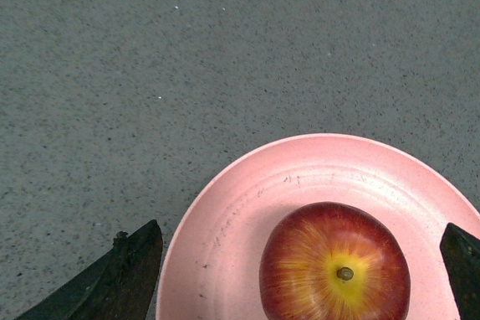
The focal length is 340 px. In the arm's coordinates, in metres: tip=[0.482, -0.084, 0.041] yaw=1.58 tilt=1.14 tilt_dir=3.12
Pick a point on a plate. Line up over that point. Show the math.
Plate: pixel (233, 245)
Where the gripper would land: (277, 294)
Gap right in the picture ≈ -0.023 m
Gap up in the picture ≈ 0.045 m
Picture right, in the arm's axes = (cos(yaw), sin(yaw)) = (cos(1.58), sin(1.58)) = (-0.009, 1.000)
Picture up, in the arm's axes = (-sin(yaw), cos(yaw)) = (-1.000, -0.009)
Move = gap right * picture right + gap up * picture up = -0.023 * (-0.009, 1.000) + 0.045 * (-1.000, -0.009) = (-0.045, -0.023) m
Target = tip + move = (0.482, -0.084) + (-0.045, -0.023) = (0.437, -0.107) m
Length of the move = sqrt((-0.045)^2 + (-0.023)^2) = 0.051 m
Lined up to begin with (within 0.02 m)? 0.051 >= 0.02, so no
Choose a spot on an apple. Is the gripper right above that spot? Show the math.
Apple: pixel (334, 279)
Where the gripper would land: (277, 294)
Gap right in the picture ≈ 0.026 m
Gap up in the picture ≈ 0.006 m
Picture right, in the arm's axes = (cos(yaw), sin(yaw)) = (cos(1.58), sin(1.58)) = (-0.009, 1.000)
Picture up, in the arm's axes = (-sin(yaw), cos(yaw)) = (-1.000, -0.009)
Move = gap right * picture right + gap up * picture up = 0.026 * (-0.009, 1.000) + 0.006 * (-1.000, -0.009) = (-0.006, 0.026) m
Target = tip + move = (0.482, -0.084) + (-0.006, 0.026) = (0.476, -0.058) m
Length of the move = sqrt((-0.006)^2 + 0.026^2) = 0.027 m
Lined up (within 0.02 m)? 0.027 >= 0.02, so no
